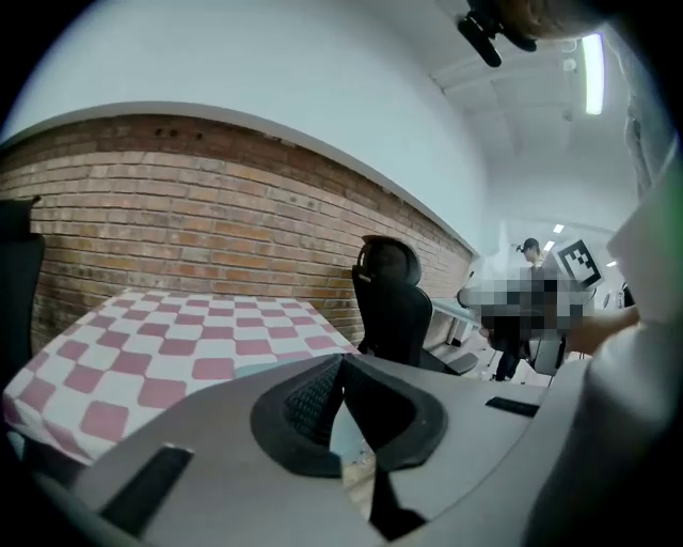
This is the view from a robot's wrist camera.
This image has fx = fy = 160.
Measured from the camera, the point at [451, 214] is 46.6 in away.
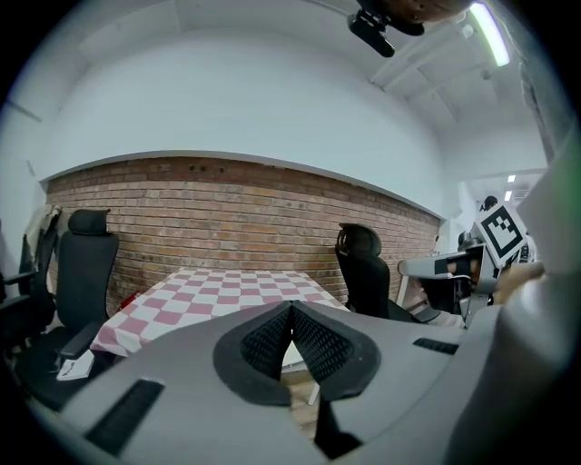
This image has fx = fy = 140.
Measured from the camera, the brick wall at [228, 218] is 31.2 in away.
